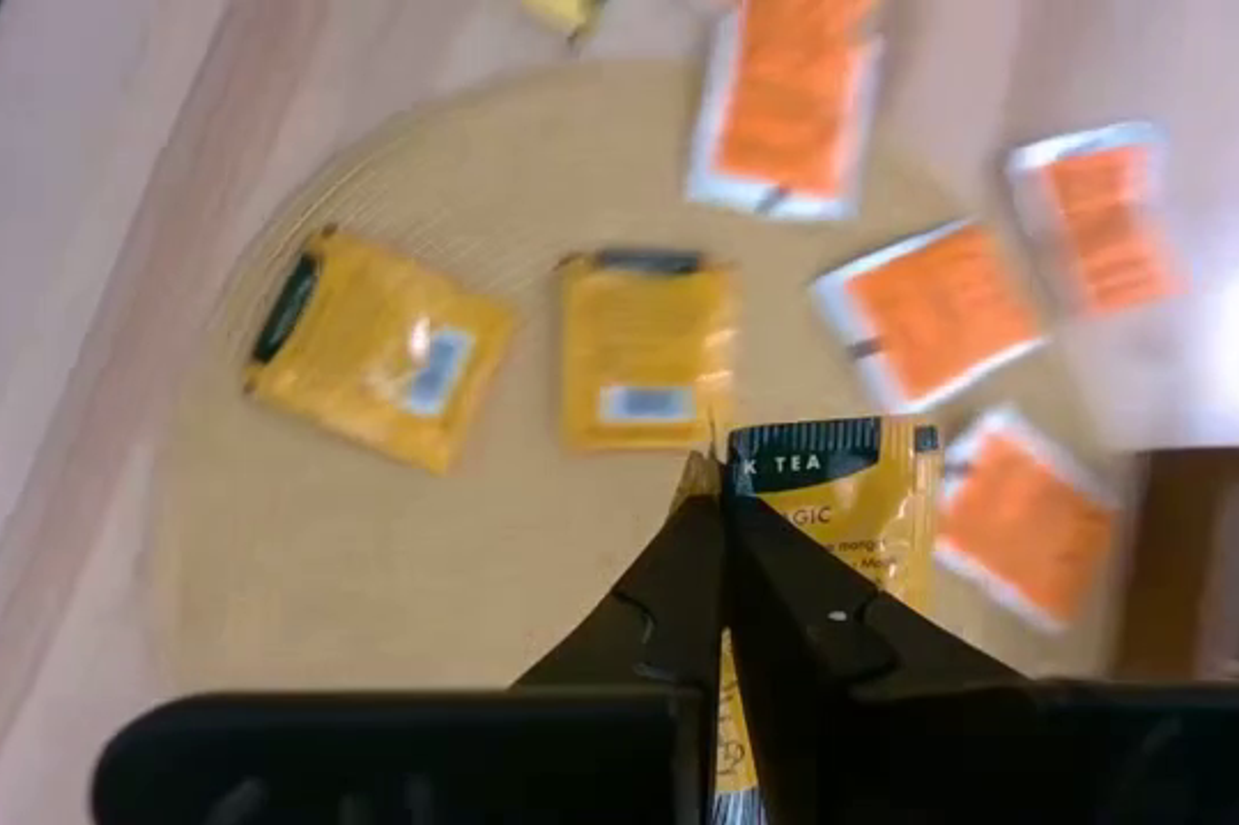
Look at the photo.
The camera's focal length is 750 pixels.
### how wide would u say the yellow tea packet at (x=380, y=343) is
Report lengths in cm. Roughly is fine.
roughly 8 centimetres

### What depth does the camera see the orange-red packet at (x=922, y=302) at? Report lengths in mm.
Maybe 306 millimetres.

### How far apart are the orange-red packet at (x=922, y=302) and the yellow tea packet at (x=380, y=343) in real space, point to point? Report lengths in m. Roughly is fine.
Close to 0.21 metres.

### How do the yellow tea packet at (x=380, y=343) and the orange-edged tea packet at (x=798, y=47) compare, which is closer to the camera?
The yellow tea packet.

